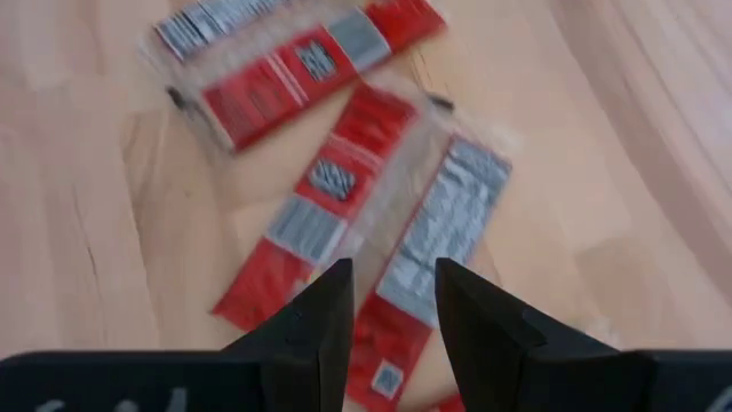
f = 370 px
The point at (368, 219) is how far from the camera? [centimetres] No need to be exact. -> 21 cm
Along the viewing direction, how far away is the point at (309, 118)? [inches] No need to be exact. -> 9 in
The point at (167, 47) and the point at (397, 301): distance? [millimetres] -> 207 mm
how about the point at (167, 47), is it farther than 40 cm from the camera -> nope
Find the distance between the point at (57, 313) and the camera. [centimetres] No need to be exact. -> 19 cm
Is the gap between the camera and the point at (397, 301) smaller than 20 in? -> yep
